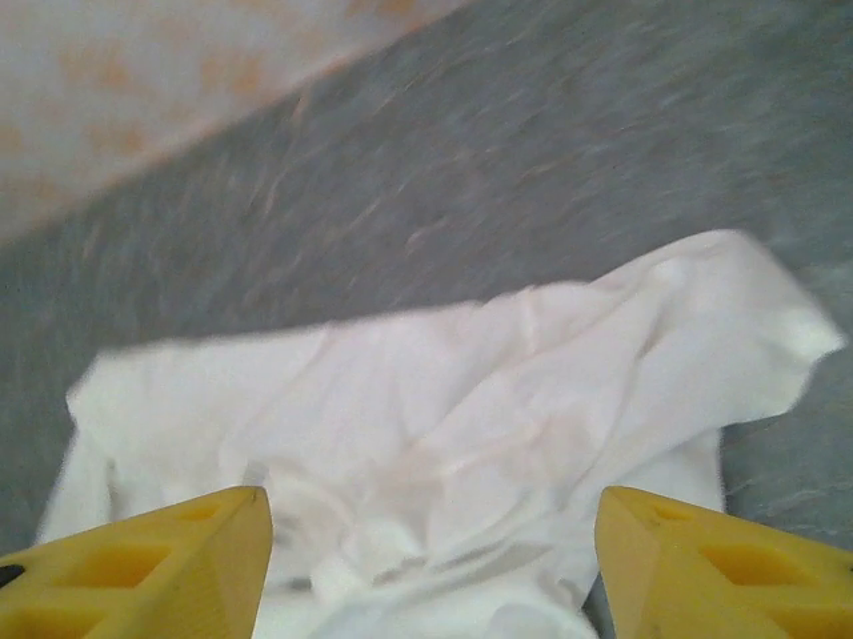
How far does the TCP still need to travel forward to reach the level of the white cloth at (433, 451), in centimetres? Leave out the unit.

17.7

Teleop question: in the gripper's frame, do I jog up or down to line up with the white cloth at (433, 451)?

down

